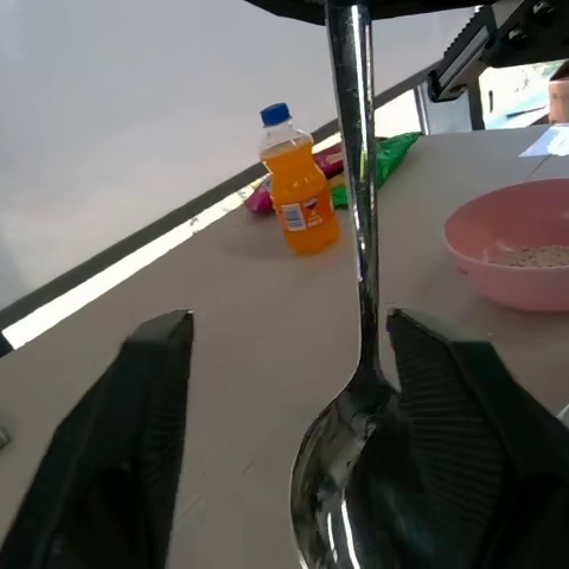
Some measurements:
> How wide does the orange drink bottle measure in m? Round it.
0.05 metres
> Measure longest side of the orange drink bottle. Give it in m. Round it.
0.16 metres
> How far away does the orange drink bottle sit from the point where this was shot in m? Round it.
0.47 metres
